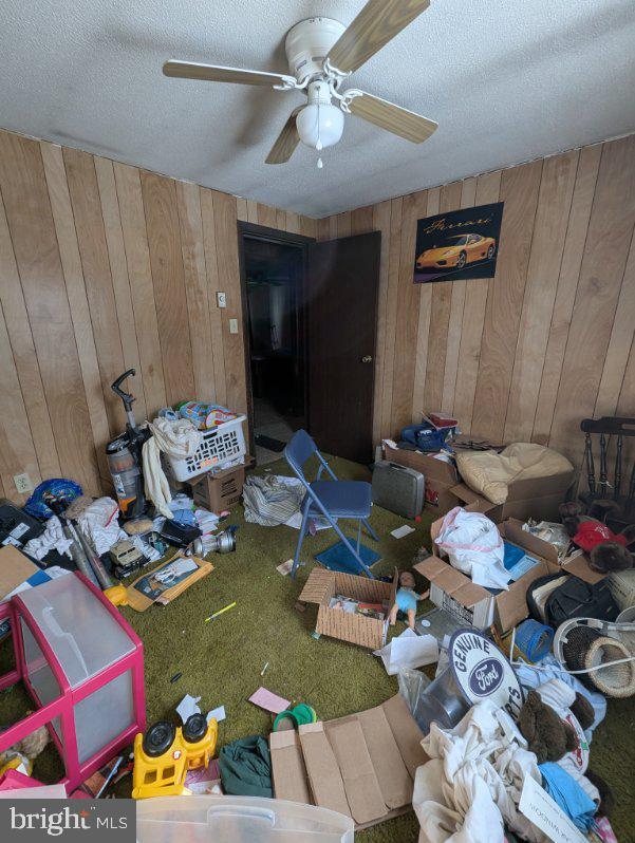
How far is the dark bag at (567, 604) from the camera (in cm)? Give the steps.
Edges: (528, 606), (612, 592)
True size: about 36.4 cm
Size in the image = sqrt((612 - 528)^2 + (606 - 592)^2) = 85 px
Focal length: about 360 px
Depth = focal length * true size / size in the image = 360 * 36.4 / 85 = 154.2 cm
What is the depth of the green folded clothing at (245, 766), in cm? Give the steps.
Edges: (247, 736), (247, 796)
True size: about 18.5 cm
Size in the image = 796 - 736 = 60 px
Depth = focal length * true size / size in the image = 360 * 18.5 / 60 = 111.0 cm
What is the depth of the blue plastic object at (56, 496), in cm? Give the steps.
Edges: (32, 516), (72, 480)
True size: about 33.2 cm
Size in the image = sqrt((72 - 32)^2 + (516 - 480)^2) = 54 px
Depth = focal length * true size / size in the image = 360 * 33.2 / 54 = 221.3 cm
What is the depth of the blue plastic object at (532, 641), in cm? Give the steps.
Edges: (532, 618), (532, 663)
True size: about 18.6 cm
Size in the image = 663 - 618 = 45 px
Depth = focal length * true size / size in the image = 360 * 18.6 / 45 = 148.8 cm
